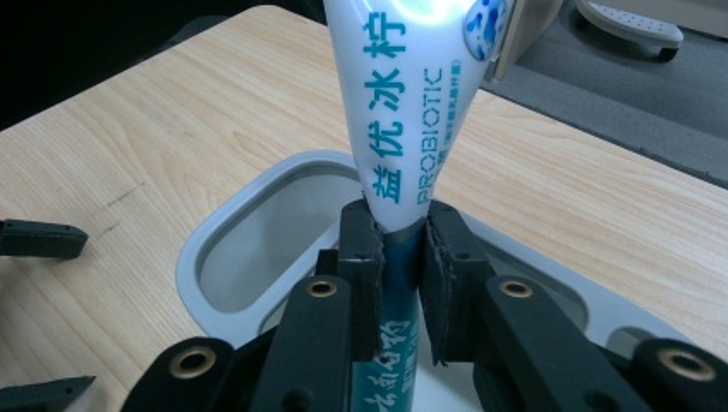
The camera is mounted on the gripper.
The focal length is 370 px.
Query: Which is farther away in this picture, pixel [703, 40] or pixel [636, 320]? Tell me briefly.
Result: Between pixel [703, 40] and pixel [636, 320], the more distant from the lens is pixel [703, 40].
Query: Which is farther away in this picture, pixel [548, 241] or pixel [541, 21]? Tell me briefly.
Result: Between pixel [548, 241] and pixel [541, 21], the more distant from the lens is pixel [541, 21].
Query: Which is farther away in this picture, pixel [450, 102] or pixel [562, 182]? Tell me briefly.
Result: Between pixel [450, 102] and pixel [562, 182], the more distant from the lens is pixel [562, 182].
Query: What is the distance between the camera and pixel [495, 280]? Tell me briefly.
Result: The distance between the lens and pixel [495, 280] is 7.2 cm.
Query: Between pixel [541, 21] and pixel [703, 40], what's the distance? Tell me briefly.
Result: distance from pixel [541, 21] to pixel [703, 40] is roughly 68.6 cm
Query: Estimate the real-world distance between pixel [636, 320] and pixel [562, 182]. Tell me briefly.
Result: The distance separating pixel [636, 320] and pixel [562, 182] is roughly 20.7 cm.
